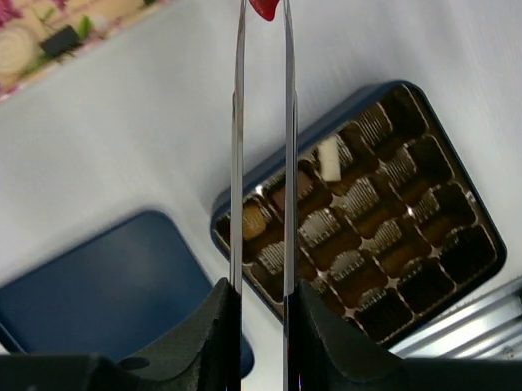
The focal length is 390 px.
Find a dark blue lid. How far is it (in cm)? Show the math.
Position in the image: (91, 290)
Edges: (11, 349), (191, 253)
Size in pixels = √((191 - 11)² + (349 - 253)²) = 204 px
True size ≈ 18.5 cm
Depth = focal length × true size / size in pixels = 390 × 18.5 / 204 = 35.4 cm
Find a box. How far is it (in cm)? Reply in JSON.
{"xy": [371, 220], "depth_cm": 32.1}
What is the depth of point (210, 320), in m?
0.10
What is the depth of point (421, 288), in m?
0.35
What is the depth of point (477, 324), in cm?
40.8
